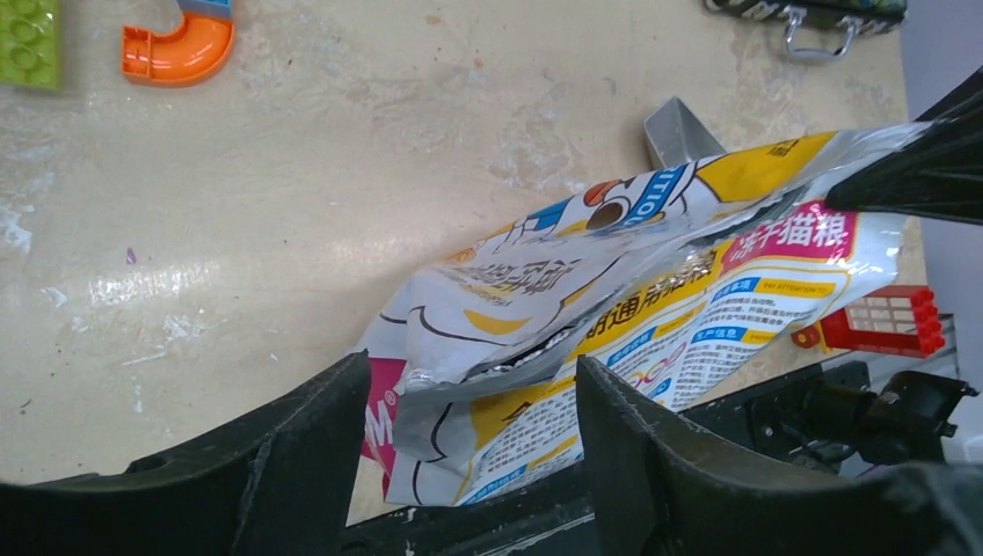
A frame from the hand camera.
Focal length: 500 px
Does the orange toy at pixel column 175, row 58 appear somewhere other than left of the photo's centre?
(a) no
(b) yes
a
If every pixel's y were replaced by height minus y, which side would the orange toy land on, left or right?
(a) left
(b) right
a
